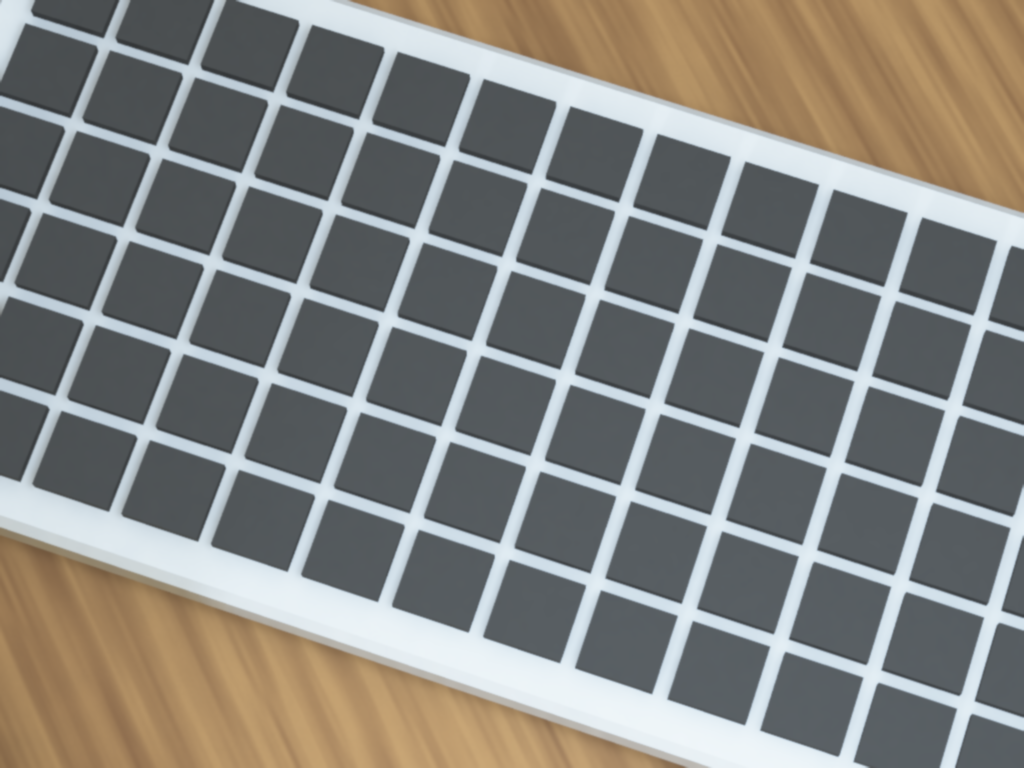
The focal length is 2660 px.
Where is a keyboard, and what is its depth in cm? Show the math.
Location: (515, 380)
Opposite edges: (419, 676), (606, 82)
Span in pixels = sqrt((606 - 419)^2 + (676 - 82)^2) = 623 px
Real span: about 13.0 cm
Distance = focal length * real span / span in pixels = 2660 * 13.0 / 623 = 55.5 cm
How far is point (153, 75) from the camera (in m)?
0.553
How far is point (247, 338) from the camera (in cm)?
53.7
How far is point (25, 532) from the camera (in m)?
0.531
